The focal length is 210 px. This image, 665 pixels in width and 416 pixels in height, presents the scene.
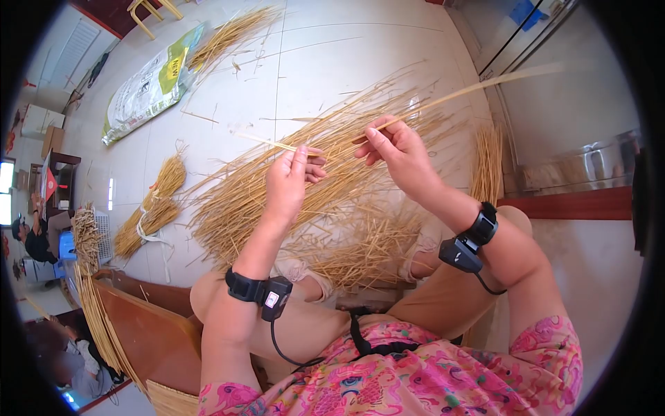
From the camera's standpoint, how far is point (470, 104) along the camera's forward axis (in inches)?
26.15

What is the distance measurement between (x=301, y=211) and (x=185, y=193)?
0.521m

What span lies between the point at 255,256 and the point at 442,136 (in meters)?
0.738

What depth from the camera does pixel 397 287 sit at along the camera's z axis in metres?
0.656

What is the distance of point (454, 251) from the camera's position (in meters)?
0.236

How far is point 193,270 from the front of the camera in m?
0.753

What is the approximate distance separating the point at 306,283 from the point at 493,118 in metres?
0.959

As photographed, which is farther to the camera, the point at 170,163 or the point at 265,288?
the point at 170,163

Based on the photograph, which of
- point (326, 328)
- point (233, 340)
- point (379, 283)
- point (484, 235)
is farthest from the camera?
point (379, 283)

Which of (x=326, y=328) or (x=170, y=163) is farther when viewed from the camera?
(x=170, y=163)

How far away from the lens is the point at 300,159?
30.6 centimetres

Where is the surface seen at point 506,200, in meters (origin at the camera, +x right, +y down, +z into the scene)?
(0.731, -0.006, 0.627)

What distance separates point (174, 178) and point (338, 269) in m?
0.744

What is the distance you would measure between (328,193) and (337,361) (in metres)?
0.485

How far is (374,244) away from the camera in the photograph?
0.637 meters

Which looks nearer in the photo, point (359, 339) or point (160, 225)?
point (359, 339)

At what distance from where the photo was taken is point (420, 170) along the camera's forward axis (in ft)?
0.772

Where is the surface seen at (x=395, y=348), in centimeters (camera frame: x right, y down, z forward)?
(11.9, 24.8, 28.7)

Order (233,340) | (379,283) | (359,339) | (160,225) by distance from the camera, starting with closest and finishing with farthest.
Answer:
(233,340) < (359,339) < (379,283) < (160,225)

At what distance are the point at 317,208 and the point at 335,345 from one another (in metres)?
0.430

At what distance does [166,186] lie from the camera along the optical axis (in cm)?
72.5

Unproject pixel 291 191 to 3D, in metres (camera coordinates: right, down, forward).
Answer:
(-0.046, -0.015, 0.292)

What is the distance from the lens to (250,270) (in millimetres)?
276
